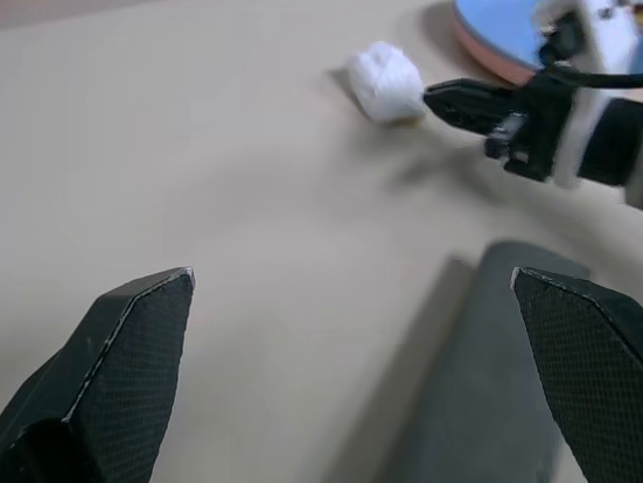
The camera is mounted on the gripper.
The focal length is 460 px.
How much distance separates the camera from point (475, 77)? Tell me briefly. It's about 0.420 meters away.
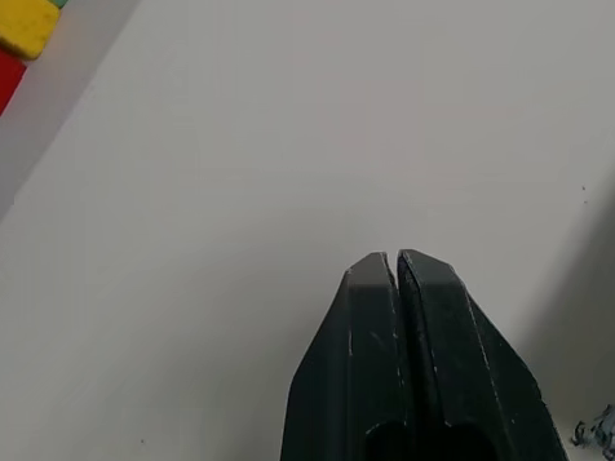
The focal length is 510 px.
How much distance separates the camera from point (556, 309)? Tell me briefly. It's about 0.127 meters away.
